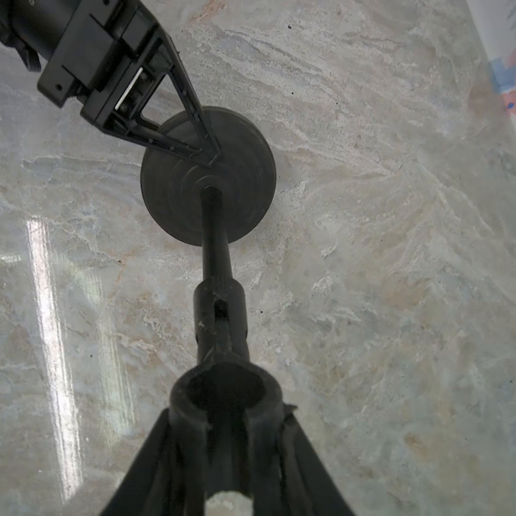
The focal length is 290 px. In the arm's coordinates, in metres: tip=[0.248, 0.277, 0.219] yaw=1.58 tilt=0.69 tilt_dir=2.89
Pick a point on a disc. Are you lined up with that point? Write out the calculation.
Disc: at (176, 179)
Where the gripper would land, going straight down: (232, 423)
Offset right in the picture ≈ -0.023 m
Offset up in the picture ≈ 0.129 m
Picture right, in the arm's axes = (cos(yaw), sin(yaw)) = (cos(1.58), sin(1.58)) = (-0.009, 1.000)
Picture up, in the arm's axes = (-sin(yaw), cos(yaw)) = (-1.000, -0.009)
Move = offset right × picture right + offset up × picture up = -0.023 × (-0.009, 1.000) + 0.129 × (-1.000, -0.009) = (-0.129, -0.024) m
Target = tip + move = (0.248, 0.277) + (-0.129, -0.024) = (0.119, 0.253) m
Length of the move = √((-0.129)² + (-0.024)²) = 0.131 m
Lined up (within 0.02 m)? 0.131 ≥ 0.02, so no
